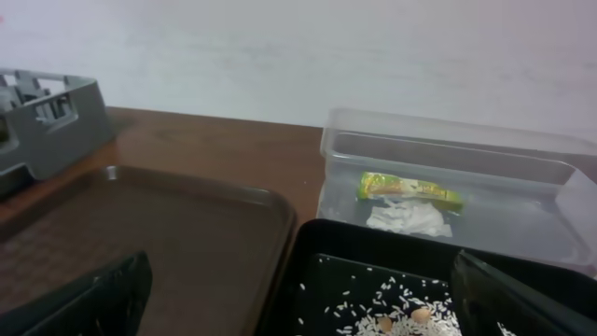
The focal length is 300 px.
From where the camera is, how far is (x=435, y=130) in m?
0.58

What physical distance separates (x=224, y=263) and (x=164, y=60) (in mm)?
459

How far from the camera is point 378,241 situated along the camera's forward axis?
0.983ft

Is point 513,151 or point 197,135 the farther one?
point 197,135

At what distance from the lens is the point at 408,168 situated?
1.211 feet

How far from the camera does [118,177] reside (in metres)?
0.42

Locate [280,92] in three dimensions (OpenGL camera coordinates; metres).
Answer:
(-0.030, 0.143, -0.588)

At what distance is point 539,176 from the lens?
1.260ft

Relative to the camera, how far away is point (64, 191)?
382mm

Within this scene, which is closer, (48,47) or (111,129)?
(111,129)

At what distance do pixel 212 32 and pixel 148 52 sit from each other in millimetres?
142

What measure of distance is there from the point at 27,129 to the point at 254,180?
0.30m

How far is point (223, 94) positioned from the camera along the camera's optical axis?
1.990ft

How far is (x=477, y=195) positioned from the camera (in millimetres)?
409

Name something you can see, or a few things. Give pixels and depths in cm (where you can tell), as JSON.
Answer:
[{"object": "yellow-green wrapper", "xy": [409, 189], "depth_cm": 36.6}, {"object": "black tray", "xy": [326, 245], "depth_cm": 31.6}, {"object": "clear tub", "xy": [448, 160]}, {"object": "crumpled white scrap", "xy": [405, 217], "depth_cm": 34.5}]

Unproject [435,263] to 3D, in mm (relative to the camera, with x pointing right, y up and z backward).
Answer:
(136, -95, -294)

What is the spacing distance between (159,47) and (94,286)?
0.61 meters

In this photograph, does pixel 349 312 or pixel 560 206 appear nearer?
pixel 349 312
